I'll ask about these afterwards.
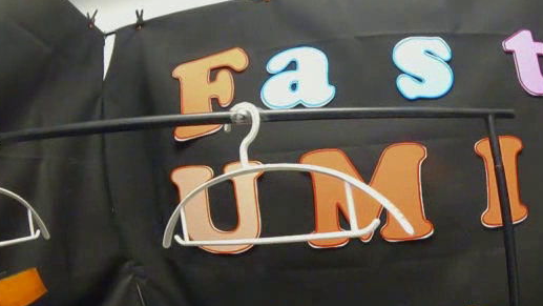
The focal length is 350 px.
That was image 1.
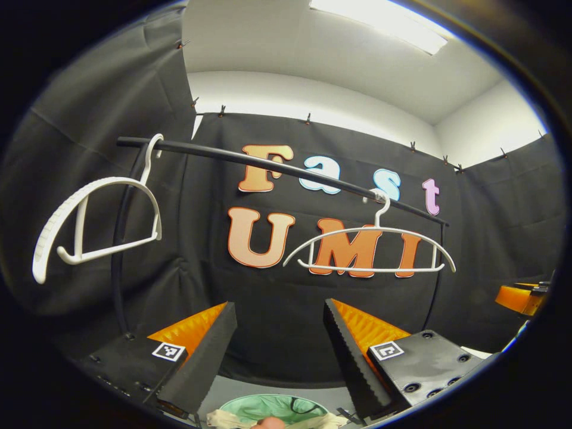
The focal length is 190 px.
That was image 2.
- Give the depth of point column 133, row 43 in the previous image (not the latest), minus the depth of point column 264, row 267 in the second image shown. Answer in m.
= 0.409
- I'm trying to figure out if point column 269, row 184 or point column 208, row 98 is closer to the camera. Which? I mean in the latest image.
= point column 269, row 184
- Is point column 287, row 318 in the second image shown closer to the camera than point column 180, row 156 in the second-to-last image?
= yes
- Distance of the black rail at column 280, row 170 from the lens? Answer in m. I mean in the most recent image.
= 0.286
